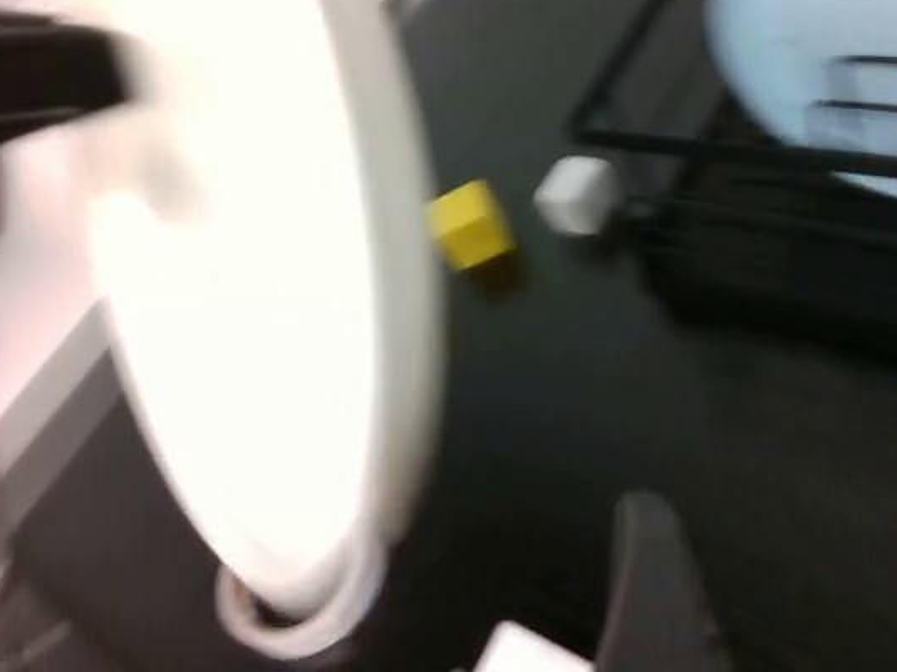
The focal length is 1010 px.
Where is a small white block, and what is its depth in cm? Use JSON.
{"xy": [577, 198], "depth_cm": 60.9}
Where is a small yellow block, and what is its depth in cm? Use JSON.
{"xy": [471, 232], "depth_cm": 63.5}
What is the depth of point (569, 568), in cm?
49.6
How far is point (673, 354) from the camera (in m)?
0.541
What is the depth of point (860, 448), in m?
0.472
